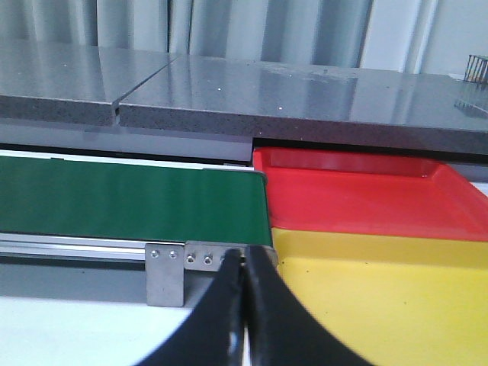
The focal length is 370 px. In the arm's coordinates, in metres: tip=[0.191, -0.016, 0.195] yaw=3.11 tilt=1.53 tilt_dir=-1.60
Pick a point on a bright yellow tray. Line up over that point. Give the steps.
Bright yellow tray: pixel (404, 300)
Spot straight below the gripper: below the picture
Offset right in the picture ~ 0.159 m
Offset up in the picture ~ 0.200 m
Picture right, in the arm's axes = (cos(yaw), sin(yaw)) = (cos(3.11), sin(3.11)) = (-1.000, 0.032)
Picture up, in the arm's axes = (-sin(yaw), cos(yaw)) = (-0.032, -1.000)
Move = offset right * picture right + offset up * picture up = 0.159 * (-1.000, 0.032) + 0.200 * (-0.032, -1.000) = (-0.165, -0.195) m
Target = tip + move = (0.191, -0.016) + (-0.165, -0.195) = (0.026, -0.211) m
Distance to move = sqrt((-0.165)**2 + (-0.195)**2) = 0.255 m
Lined up to begin with (within 0.02 m)? 0.255 >= 0.02, so no
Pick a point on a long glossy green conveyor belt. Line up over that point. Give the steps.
Long glossy green conveyor belt: pixel (49, 196)
Spot straight below the gripper: below the picture
Offset right in the picture ~ -0.193 m
Offset up in the picture ~ 0.239 m
Picture right, in the arm's axes = (cos(yaw), sin(yaw)) = (cos(3.11), sin(3.11)) = (-1.000, 0.032)
Picture up, in the arm's axes = (-sin(yaw), cos(yaw)) = (-0.032, -1.000)
Move = offset right * picture right + offset up * picture up = -0.193 * (-1.000, 0.032) + 0.239 * (-0.032, -1.000) = (0.185, -0.245) m
Target = tip + move = (0.191, -0.016) + (0.185, -0.245) = (0.376, -0.261) m
Distance to move = sqrt(0.185**2 + (-0.245)**2) = 0.307 m
Lined up to begin with (within 0.02 m)? 0.307 >= 0.02, so no
